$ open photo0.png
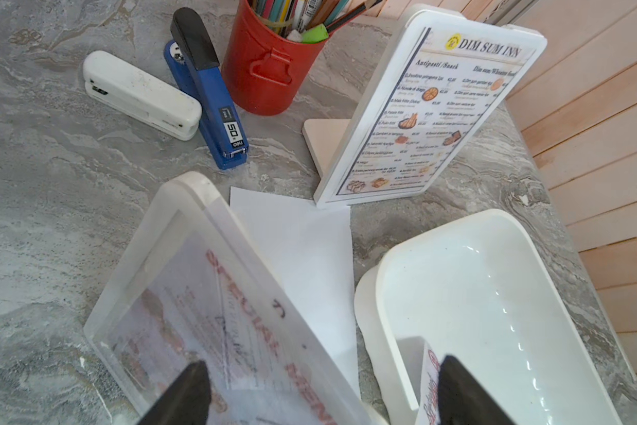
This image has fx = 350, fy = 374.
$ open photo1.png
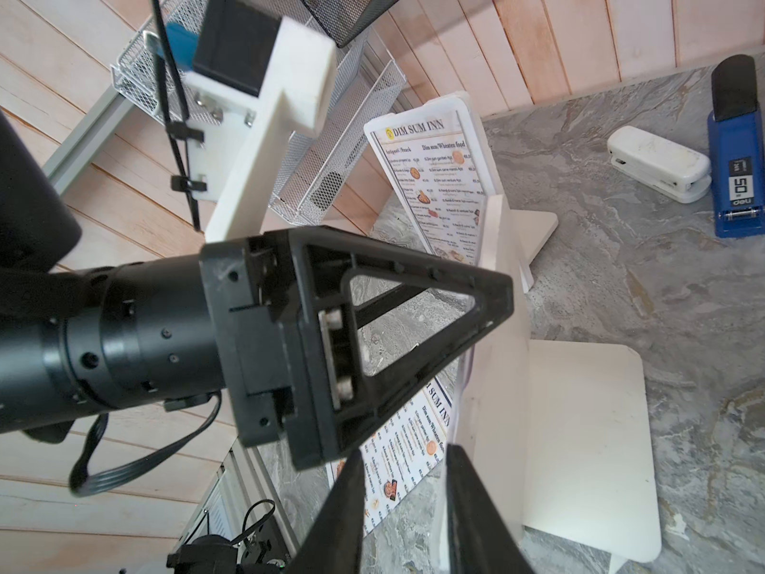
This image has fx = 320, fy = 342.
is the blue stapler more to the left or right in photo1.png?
right
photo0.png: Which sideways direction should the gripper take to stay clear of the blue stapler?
right
